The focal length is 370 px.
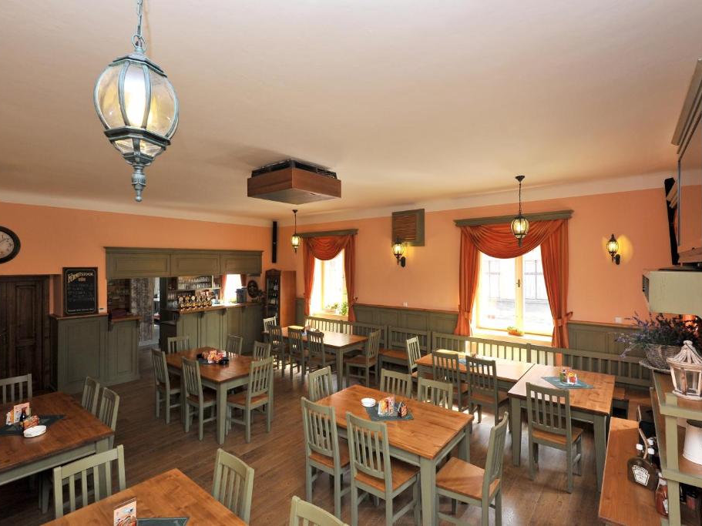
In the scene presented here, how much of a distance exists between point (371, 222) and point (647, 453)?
5.46 m

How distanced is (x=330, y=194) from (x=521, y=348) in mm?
3463

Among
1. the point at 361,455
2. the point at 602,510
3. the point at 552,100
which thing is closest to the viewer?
the point at 602,510

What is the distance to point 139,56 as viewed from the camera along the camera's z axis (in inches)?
44.8

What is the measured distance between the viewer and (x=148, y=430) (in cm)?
448

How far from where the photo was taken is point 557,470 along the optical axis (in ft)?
11.8

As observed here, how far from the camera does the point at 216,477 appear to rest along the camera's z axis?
2.19 meters

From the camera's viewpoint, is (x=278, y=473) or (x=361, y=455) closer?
(x=361, y=455)

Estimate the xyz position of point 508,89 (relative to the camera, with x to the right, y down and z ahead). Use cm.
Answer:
(93, -102, 219)

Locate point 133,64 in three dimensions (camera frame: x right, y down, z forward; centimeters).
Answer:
(-67, -61, 113)

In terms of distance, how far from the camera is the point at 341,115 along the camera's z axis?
2544 mm

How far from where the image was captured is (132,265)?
6.43 meters

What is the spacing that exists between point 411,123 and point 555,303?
363cm

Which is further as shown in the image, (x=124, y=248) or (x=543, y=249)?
(x=124, y=248)

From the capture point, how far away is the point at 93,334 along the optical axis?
19.3 feet

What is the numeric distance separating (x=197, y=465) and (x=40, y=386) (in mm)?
3937

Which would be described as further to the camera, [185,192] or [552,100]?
[185,192]

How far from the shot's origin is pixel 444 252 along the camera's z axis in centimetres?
612

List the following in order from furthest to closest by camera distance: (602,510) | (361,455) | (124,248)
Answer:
(124,248) → (361,455) → (602,510)

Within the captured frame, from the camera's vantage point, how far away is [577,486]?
3345 mm

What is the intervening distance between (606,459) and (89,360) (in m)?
6.75

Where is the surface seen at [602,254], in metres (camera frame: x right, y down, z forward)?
(3.21, -0.11, 4.75)

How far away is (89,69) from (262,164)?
6.23 feet
